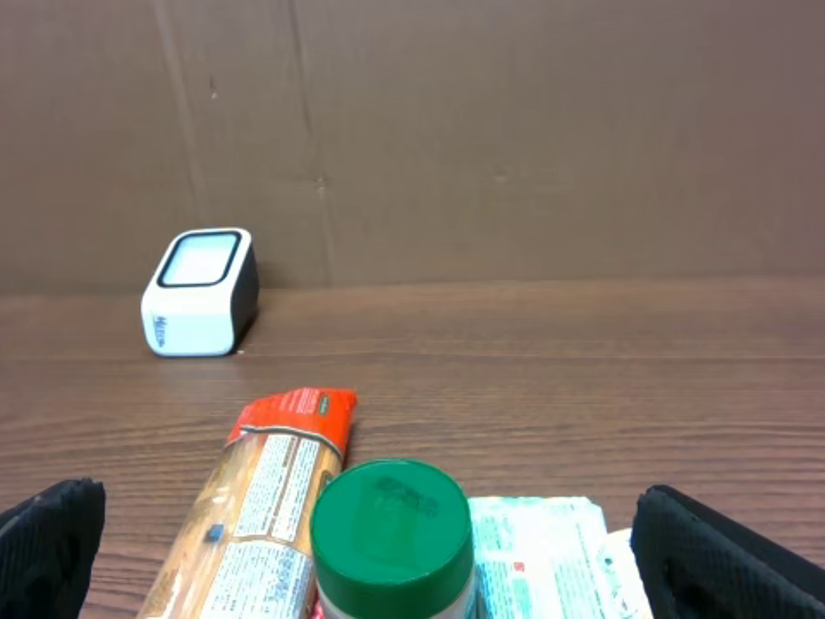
<question>Which would be closer to the fingertips, the green-lidded jar or the small white scanner?</question>
<answer>The green-lidded jar.</answer>
